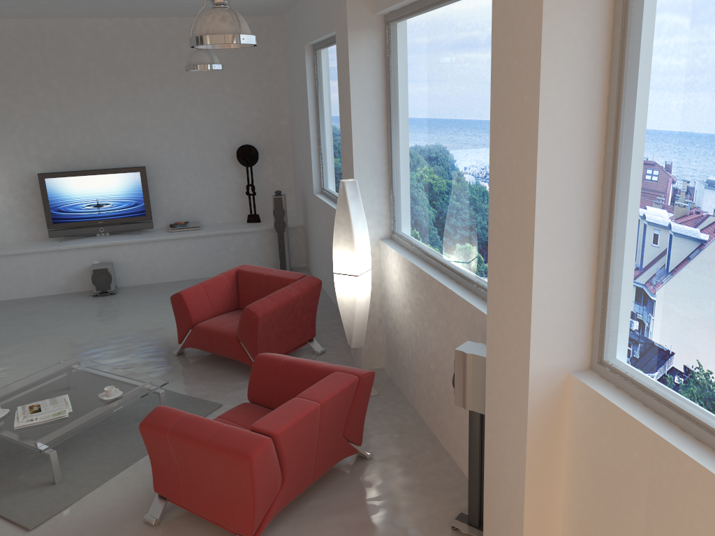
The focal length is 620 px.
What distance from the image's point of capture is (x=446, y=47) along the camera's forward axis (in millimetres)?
3879

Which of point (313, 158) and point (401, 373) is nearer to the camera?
point (401, 373)

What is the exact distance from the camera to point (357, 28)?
15.8 ft

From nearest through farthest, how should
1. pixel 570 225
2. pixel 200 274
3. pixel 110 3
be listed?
pixel 570 225, pixel 110 3, pixel 200 274

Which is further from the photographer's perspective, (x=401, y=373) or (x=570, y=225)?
(x=401, y=373)

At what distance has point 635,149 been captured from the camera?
2.35m

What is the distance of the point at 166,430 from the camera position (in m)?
3.46

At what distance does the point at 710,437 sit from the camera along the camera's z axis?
2.12m

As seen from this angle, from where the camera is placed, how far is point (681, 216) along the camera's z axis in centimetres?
217

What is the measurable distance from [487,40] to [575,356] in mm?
1773

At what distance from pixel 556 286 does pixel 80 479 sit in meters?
3.38

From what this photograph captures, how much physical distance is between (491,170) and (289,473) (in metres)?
1.98

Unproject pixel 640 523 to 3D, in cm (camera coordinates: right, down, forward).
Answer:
(108, 98, 237)

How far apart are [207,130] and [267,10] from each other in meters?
1.87

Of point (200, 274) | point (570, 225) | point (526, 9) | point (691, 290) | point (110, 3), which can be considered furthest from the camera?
point (200, 274)

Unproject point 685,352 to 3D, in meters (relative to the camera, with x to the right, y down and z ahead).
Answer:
(1.18, 0.30, 2.22)

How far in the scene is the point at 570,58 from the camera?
235 cm

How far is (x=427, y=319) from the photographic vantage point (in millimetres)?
4387

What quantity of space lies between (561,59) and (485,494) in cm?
218

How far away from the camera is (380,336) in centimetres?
557

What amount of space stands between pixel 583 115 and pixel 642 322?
84 centimetres

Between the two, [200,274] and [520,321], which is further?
[200,274]

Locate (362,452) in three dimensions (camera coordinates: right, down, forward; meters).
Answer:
(0.04, 1.25, 4.19)
